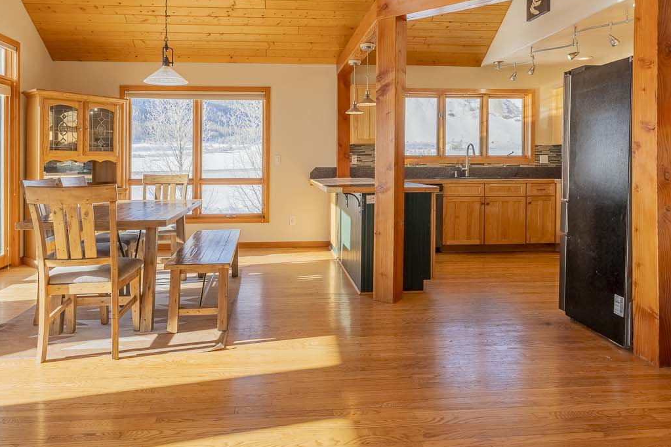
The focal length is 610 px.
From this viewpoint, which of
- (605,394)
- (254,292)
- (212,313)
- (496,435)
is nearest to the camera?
(496,435)

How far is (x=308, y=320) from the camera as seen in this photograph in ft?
14.2

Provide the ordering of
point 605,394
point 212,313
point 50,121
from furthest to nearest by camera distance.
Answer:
point 50,121 > point 212,313 > point 605,394

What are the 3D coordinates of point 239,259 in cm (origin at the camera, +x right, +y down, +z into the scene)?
(-110, 41, 700)

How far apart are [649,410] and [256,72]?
6325 millimetres

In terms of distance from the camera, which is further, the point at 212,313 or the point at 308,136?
the point at 308,136

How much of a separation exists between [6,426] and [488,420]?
202 cm

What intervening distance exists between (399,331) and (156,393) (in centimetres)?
172

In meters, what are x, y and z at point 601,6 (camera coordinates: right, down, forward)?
(2.10, -1.72, 4.84)

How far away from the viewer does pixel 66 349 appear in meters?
3.63

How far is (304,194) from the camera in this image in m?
8.07

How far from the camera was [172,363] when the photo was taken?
3372mm

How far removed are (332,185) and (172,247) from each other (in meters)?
1.68

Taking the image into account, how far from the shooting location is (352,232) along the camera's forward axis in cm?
578

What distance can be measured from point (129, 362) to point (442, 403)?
1714 millimetres

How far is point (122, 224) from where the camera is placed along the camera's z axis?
11.7 ft

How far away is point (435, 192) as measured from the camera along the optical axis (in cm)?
526

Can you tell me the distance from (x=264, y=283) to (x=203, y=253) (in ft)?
4.92

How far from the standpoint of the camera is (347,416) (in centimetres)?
268

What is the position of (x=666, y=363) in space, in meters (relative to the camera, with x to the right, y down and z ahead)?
(1.79, 0.76, 3.38)

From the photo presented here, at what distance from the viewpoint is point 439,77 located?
810 cm

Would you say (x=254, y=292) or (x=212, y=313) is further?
(x=254, y=292)

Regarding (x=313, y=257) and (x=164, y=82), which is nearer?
(x=164, y=82)
